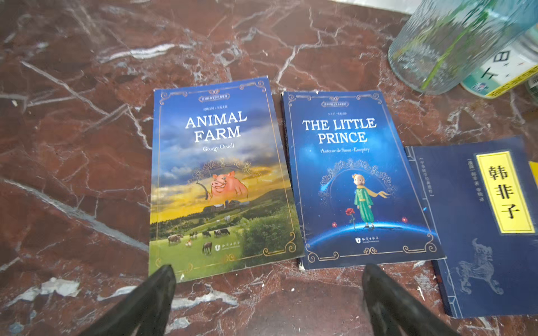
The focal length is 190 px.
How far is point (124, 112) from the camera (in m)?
0.238
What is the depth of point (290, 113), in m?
0.257
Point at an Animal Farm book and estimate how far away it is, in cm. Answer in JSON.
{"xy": [225, 224], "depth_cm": 19.3}
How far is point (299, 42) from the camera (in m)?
0.323
